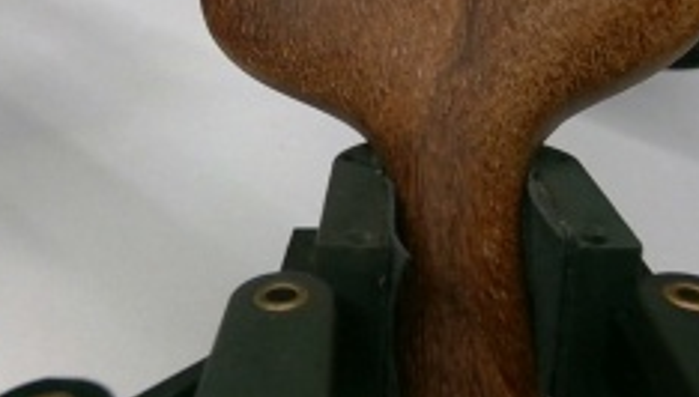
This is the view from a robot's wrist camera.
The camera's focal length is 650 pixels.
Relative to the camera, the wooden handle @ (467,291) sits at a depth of 80 millimetres.
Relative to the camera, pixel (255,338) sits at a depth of 63 millimetres.
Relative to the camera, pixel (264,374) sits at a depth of 58 millimetres.
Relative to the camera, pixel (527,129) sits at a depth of 84 millimetres.
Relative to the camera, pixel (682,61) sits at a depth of 261 millimetres.
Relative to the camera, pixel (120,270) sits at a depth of 238 millimetres.
